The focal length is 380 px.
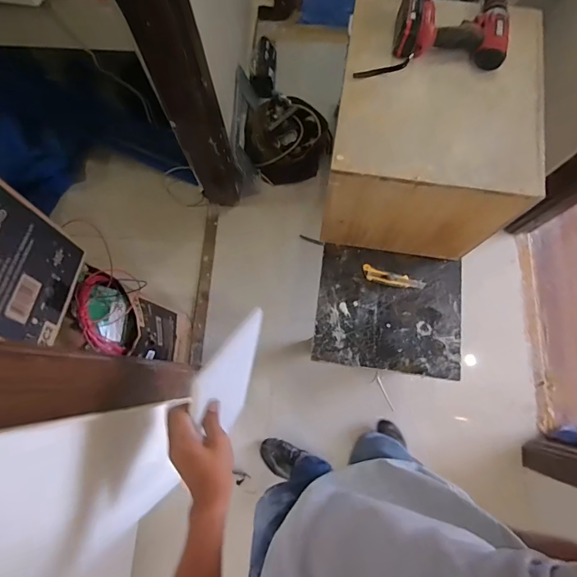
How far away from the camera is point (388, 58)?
789mm

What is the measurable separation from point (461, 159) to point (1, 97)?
5.630 ft

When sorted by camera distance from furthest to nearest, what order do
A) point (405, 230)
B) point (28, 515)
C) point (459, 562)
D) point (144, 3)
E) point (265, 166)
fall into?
point (265, 166) → point (405, 230) → point (144, 3) → point (28, 515) → point (459, 562)

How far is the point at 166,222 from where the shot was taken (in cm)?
199.8

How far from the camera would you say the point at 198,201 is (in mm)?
1707

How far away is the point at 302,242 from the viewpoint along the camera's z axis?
5.316 feet

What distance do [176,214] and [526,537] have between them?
1.89m

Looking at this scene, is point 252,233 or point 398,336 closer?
point 398,336

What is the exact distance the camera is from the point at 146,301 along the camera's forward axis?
3.680 ft

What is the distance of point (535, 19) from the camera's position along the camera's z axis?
0.79 m

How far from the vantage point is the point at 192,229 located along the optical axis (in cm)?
205.5

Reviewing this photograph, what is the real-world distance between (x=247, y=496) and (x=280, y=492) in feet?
1.62

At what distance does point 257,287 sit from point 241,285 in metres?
0.07

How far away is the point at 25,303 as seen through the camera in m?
0.71

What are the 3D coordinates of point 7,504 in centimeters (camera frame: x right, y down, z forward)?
(-32.9, 25.1, 45.6)

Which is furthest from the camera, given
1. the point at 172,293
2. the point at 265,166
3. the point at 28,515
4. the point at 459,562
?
the point at 172,293

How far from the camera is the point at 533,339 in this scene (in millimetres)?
1520

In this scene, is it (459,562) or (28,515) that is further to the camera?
(28,515)

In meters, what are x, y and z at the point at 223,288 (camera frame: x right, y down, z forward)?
(-0.273, -0.004, 1.587)

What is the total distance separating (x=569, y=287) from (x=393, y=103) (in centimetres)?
132.0

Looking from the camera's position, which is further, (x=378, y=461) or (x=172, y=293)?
(x=172, y=293)

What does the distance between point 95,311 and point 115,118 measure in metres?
1.14

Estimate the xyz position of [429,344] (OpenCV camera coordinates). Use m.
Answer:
(0.380, 0.151, 1.043)
